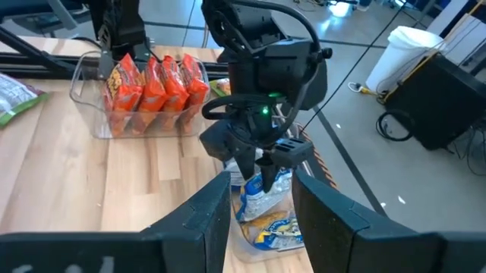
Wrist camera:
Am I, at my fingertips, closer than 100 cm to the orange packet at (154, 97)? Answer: yep
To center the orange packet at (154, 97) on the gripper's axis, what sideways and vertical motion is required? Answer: left by 18.4 cm, down by 4.1 cm
